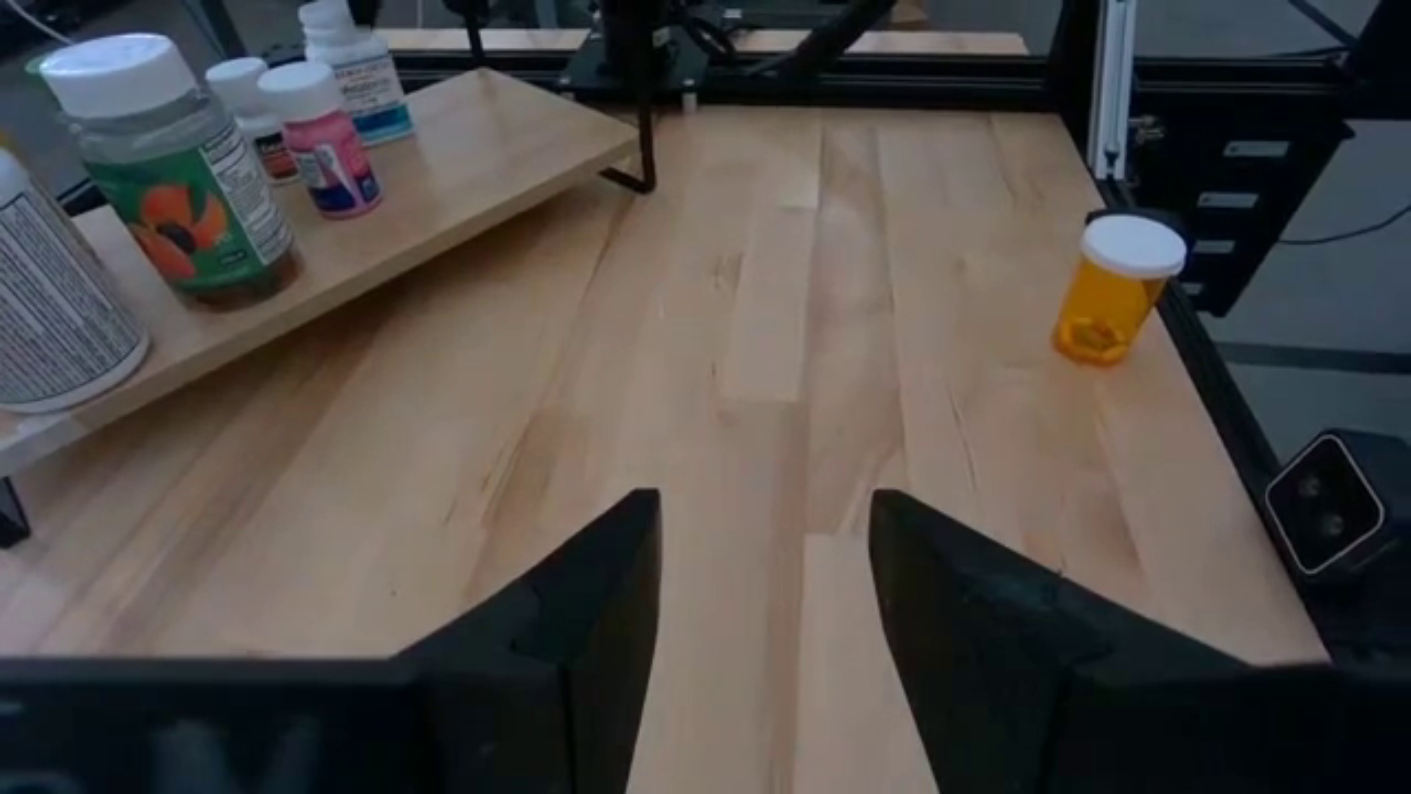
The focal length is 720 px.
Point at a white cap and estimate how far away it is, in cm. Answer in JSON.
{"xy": [115, 76], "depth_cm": 28.1}
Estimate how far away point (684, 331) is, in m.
0.408
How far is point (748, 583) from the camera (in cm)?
29.5
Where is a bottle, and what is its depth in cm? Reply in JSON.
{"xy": [164, 151], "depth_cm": 29.9}
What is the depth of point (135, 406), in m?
0.327
